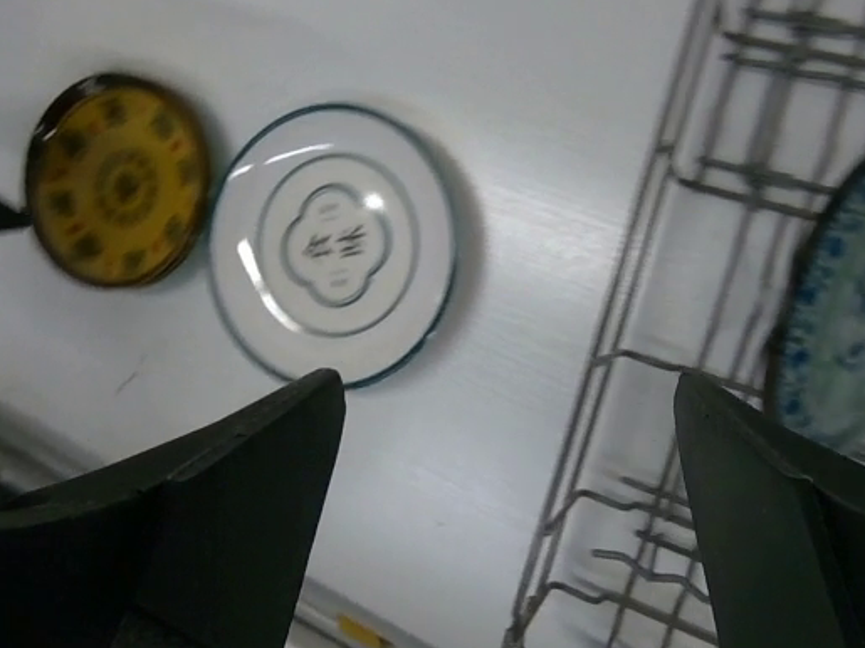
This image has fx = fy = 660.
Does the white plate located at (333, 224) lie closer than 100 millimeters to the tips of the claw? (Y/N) N
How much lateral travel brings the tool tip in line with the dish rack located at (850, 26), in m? That's 0.172 meters to the right.
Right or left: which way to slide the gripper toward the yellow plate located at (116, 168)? Left.
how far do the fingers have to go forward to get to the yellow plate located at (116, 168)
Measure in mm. 289 millimeters from the fingertips.
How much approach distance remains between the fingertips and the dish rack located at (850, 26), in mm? The dish rack located at (850, 26): 254 millimeters.
